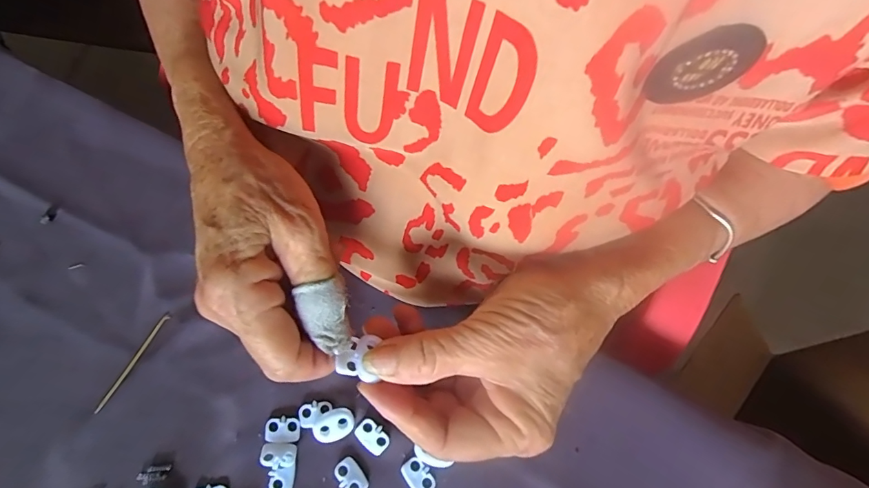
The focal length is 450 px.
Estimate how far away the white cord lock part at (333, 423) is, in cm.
24.7
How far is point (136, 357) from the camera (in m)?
0.255
